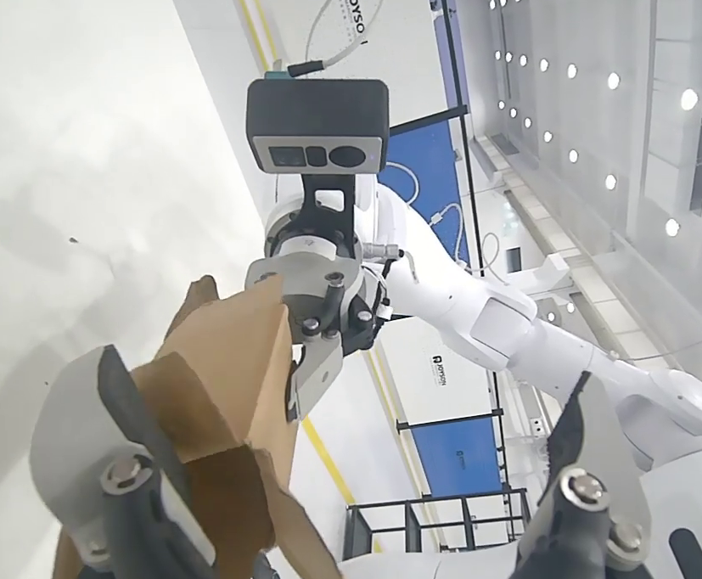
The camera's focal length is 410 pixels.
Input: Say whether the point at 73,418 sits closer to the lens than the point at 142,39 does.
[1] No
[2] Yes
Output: 2
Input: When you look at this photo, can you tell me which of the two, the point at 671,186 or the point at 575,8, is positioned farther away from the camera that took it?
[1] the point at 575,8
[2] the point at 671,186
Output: 1
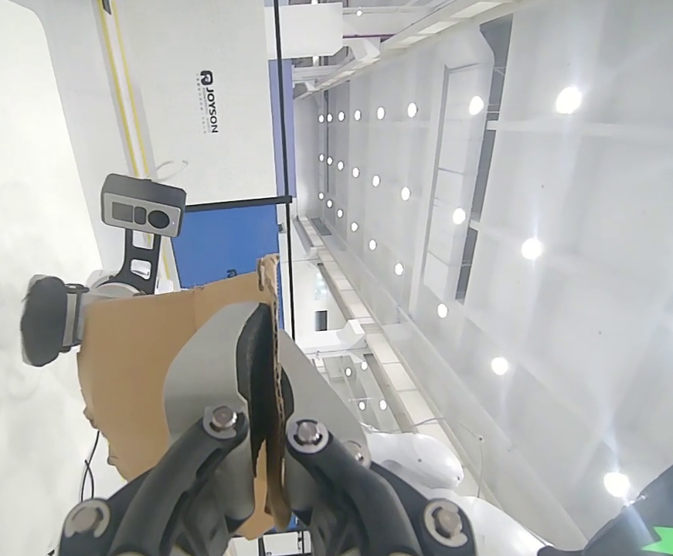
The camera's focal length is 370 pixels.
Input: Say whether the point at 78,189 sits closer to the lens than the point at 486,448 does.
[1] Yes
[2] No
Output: 1
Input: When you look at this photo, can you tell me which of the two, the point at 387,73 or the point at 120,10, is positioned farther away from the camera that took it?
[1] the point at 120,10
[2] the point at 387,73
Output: 2
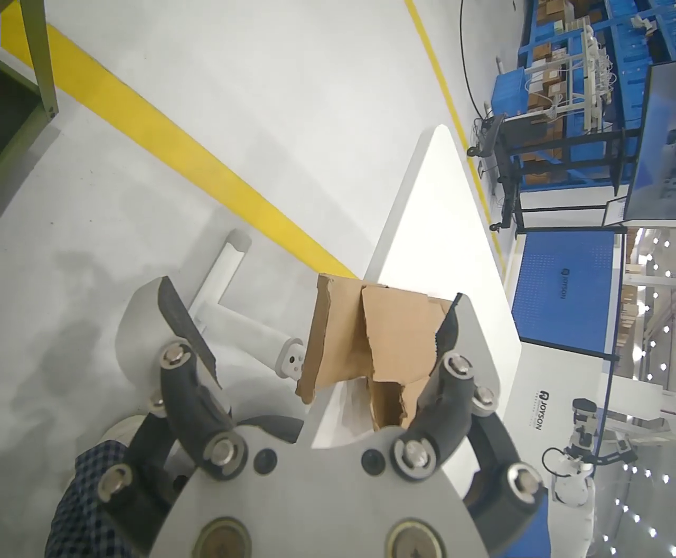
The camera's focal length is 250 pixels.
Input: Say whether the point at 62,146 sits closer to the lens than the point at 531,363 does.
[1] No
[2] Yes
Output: 2
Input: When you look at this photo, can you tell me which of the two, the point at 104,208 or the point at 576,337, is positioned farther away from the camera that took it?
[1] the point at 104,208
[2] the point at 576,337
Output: 2
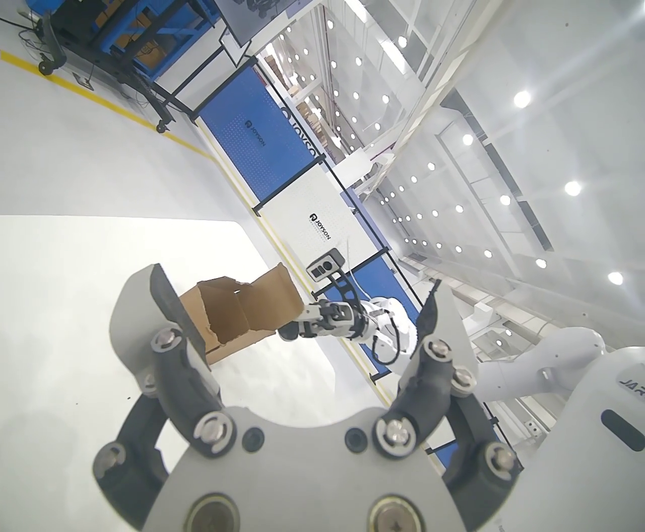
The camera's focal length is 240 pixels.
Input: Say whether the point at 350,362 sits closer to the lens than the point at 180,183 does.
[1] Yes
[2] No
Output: 2
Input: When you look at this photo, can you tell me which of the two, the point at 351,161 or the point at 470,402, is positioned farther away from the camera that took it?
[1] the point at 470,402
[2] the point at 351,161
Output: 2
